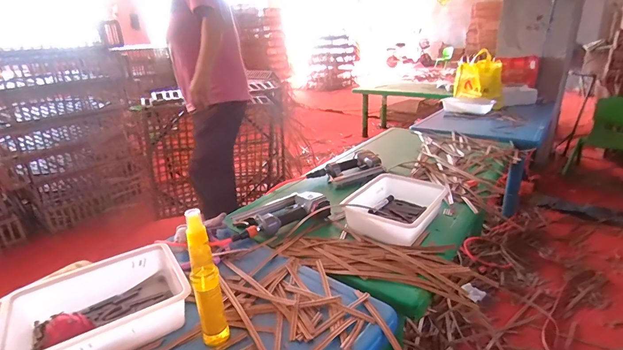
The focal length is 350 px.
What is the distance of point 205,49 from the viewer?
1.25m

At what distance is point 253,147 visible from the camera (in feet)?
6.09

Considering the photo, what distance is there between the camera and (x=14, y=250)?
1.61m

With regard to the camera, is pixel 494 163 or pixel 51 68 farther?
pixel 51 68

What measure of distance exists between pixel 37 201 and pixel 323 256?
5.459 ft

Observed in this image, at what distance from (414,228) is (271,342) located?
398 millimetres

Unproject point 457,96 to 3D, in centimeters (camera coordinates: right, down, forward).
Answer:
(100.5, -54.1, 241.3)

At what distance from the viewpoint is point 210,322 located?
544 millimetres

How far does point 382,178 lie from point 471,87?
158.9cm

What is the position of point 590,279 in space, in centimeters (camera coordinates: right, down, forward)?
(117.3, 44.1, 147.5)

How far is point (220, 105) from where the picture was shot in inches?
53.33

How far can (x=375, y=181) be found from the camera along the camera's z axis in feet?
3.39

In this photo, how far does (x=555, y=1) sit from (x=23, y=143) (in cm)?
310.5

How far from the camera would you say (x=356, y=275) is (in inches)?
28.58

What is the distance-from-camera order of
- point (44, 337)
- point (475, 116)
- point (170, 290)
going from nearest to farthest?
1. point (44, 337)
2. point (170, 290)
3. point (475, 116)

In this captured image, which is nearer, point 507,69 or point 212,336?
point 212,336

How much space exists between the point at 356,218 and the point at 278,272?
0.25 metres

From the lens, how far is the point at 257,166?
1.93m

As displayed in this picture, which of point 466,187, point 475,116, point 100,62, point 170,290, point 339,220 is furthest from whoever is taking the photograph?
point 475,116

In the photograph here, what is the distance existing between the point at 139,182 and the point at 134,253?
153.4cm

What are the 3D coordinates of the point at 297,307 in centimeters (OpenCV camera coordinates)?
(-2.5, 23.3, 61.6)

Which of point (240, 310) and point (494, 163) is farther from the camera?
point (494, 163)

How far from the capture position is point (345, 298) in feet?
2.10
